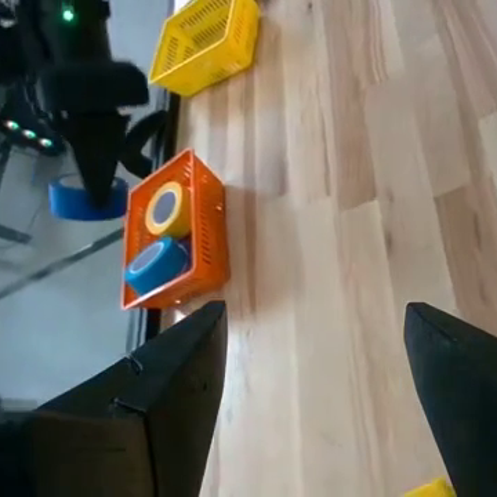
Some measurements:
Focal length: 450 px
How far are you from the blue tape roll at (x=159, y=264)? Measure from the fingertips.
Looks like 34.5 cm.
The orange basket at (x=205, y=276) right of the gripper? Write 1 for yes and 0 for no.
0
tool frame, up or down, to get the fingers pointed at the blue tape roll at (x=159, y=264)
Move the gripper down.
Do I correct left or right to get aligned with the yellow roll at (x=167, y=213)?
left
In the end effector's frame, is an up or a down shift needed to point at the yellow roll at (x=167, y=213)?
To aim directly at the yellow roll at (x=167, y=213), the end effector must shift, in its own frame, down.
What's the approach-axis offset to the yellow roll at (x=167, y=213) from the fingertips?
Around 37.2 cm to go.
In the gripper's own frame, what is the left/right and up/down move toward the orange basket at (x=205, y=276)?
It's 8.6 cm to the left and 11.1 cm down.
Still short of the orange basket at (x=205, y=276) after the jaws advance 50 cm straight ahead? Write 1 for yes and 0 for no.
0
